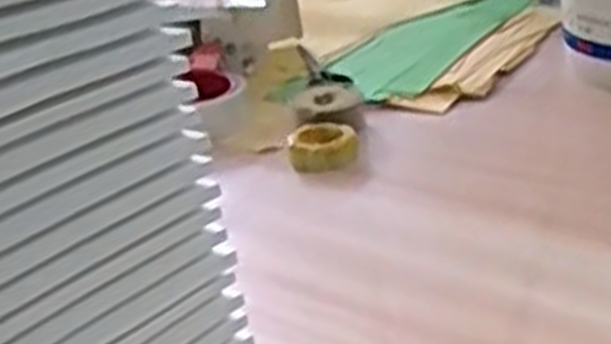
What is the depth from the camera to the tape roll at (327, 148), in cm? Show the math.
Edges: (286, 148), (359, 148)
Real size across the line of sight ≈ 7.1 cm
Size in the image = 359 - 286 = 73 px
Focal length ≈ 1060 px
Depth = focal length · real size / size in the image = 1060 · 7.1 / 73 = 103.1 cm
